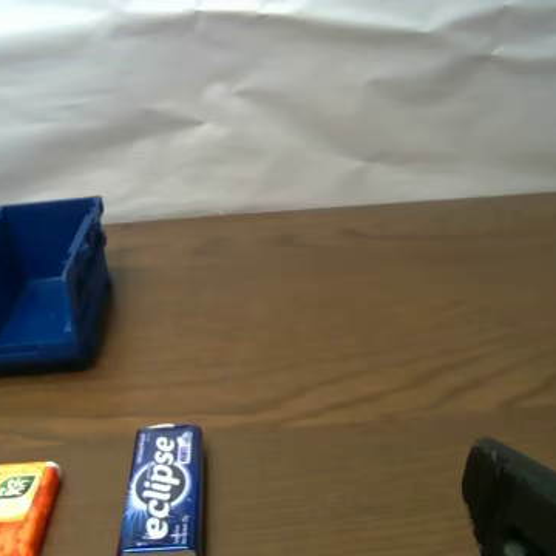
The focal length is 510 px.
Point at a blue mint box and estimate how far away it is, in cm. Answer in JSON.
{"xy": [164, 496], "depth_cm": 25.6}
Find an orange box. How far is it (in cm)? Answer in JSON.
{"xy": [23, 484], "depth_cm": 27.6}
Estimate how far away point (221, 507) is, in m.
0.28
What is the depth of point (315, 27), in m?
0.50
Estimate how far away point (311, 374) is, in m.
0.36
